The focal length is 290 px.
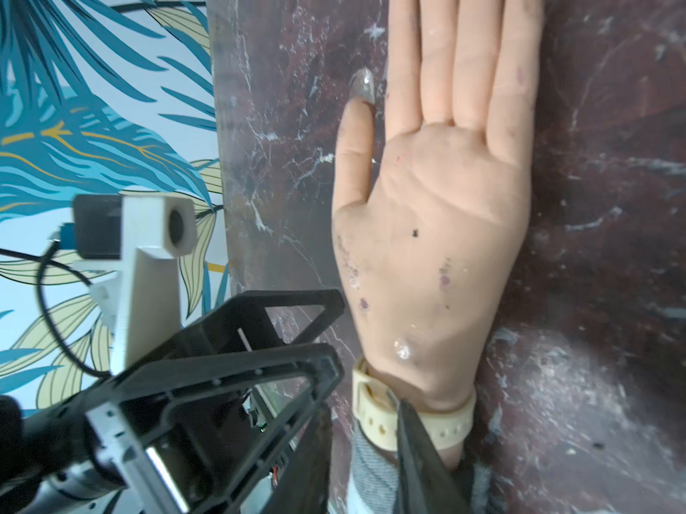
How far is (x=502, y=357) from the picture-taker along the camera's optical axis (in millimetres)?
122

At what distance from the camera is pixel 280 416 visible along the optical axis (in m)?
0.126

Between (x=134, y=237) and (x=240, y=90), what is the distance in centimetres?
32.6

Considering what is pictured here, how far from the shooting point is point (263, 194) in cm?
37.1

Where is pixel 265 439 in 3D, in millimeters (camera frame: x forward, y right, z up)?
(121, -31, -69)

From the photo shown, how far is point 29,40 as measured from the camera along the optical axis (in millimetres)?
470

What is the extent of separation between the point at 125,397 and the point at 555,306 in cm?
15.7

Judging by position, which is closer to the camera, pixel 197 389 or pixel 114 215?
pixel 197 389

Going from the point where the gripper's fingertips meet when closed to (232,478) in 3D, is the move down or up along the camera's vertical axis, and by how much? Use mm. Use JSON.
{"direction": "down", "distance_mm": 31}

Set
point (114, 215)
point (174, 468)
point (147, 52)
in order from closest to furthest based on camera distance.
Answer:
point (174, 468), point (114, 215), point (147, 52)

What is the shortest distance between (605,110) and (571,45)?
0.024 meters

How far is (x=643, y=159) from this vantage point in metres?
0.078

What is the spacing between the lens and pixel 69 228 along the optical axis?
16.1cm

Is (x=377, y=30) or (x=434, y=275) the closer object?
(x=434, y=275)

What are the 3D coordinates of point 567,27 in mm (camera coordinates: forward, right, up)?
(89, 74, 71)

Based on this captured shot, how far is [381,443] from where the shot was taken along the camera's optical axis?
0.382 feet

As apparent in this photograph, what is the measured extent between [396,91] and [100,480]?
225mm

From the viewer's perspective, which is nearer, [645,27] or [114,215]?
[645,27]

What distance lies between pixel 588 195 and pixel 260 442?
0.149 m

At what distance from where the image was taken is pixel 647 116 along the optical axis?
0.076 metres

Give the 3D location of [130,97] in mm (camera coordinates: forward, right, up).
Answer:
(540, -379, 268)

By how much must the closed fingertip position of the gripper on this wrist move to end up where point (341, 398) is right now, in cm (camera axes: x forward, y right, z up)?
(15.7, -0.7, -6.4)

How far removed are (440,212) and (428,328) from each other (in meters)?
0.040

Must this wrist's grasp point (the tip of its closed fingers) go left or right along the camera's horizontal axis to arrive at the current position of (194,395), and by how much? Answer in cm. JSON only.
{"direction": "left", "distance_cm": 6.3}

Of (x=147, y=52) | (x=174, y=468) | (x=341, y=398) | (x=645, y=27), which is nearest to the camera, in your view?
(x=645, y=27)

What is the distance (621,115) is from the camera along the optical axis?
8.0 centimetres

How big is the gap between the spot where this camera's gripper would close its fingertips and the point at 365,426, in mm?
30
